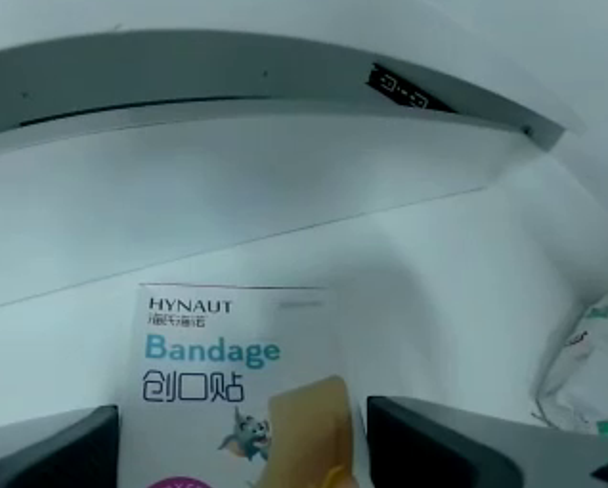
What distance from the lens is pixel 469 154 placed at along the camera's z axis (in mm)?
224

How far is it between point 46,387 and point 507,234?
14.22 inches

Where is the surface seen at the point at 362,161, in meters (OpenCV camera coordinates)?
(0.033, -0.045, 0.161)

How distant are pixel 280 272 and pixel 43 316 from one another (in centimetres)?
12.0

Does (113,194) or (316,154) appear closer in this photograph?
(113,194)

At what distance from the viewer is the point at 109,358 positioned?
0.10 metres

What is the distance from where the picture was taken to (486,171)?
0.892 feet

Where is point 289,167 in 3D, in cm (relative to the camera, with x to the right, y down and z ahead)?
(-0.6, -3.6, 13.4)

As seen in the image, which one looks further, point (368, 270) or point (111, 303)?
point (368, 270)

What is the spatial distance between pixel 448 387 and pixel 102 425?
0.16 metres

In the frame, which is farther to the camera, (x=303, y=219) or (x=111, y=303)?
(x=303, y=219)

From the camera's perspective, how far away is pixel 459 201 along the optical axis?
0.27 m

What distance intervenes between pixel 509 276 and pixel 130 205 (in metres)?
0.27

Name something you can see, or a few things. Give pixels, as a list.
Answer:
- bandage packet [218, 356]

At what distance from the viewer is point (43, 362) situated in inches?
3.30

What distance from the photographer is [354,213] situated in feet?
0.65

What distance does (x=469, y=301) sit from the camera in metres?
0.19

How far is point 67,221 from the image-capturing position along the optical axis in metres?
0.09
